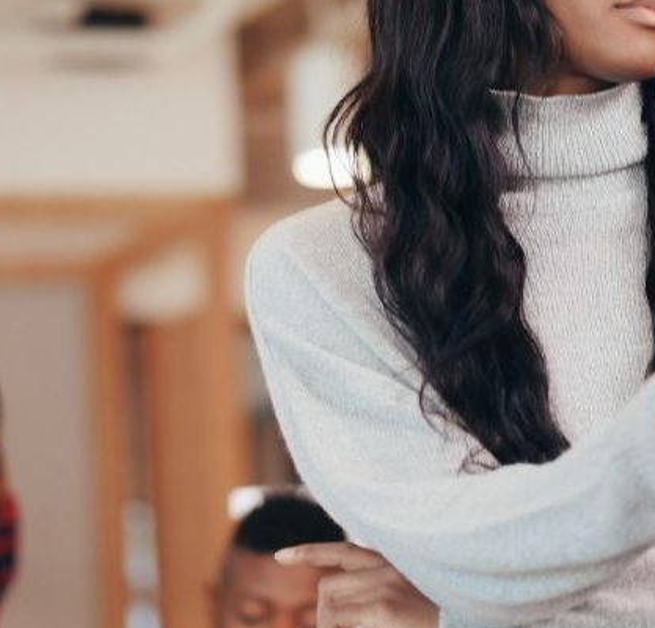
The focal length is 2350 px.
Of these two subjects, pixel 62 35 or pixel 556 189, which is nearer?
pixel 556 189

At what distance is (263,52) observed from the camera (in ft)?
24.1

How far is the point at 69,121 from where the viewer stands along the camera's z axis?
21.9ft

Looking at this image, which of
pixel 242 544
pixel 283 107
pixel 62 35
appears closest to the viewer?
pixel 242 544

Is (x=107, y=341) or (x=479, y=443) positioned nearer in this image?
(x=479, y=443)

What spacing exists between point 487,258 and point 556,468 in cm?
23

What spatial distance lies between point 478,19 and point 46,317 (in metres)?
7.24

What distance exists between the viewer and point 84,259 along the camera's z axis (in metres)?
8.59

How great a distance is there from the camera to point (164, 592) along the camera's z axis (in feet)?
26.1

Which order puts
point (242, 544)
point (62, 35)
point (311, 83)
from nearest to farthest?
point (242, 544), point (311, 83), point (62, 35)

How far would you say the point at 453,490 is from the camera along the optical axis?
119cm

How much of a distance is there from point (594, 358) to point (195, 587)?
6.35m

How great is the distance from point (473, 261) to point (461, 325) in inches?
1.8

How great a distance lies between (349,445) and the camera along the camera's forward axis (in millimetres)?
1269

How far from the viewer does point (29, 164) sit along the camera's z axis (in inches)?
261

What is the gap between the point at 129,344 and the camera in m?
8.96

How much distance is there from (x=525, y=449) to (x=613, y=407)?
63 mm

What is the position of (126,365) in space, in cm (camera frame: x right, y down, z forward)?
(-76, 19, 893)

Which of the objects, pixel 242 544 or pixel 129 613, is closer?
pixel 242 544

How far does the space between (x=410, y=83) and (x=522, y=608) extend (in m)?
0.37

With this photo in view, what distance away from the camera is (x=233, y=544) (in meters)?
2.89

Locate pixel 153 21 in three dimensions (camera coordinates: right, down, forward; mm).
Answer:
(-494, -830, 6634)

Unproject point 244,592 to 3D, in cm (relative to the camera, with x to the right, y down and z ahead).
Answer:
(-10, 33, 283)
